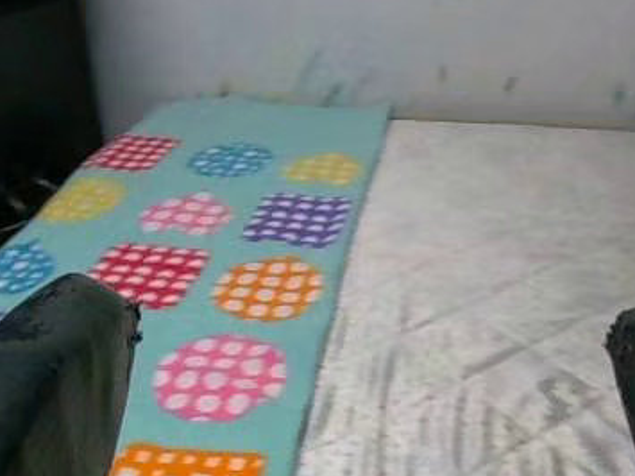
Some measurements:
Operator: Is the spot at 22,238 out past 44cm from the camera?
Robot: Yes.
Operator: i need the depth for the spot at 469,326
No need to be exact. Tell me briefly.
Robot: Its depth is about 75cm.
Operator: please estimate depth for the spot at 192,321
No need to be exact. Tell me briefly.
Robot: Around 76cm.
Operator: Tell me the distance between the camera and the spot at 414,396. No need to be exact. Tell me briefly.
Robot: The depth is 66cm.
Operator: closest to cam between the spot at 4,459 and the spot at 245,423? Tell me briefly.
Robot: The spot at 4,459, by the look of it.
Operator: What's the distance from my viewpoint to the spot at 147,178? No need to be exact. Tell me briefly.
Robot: 106cm from the camera.
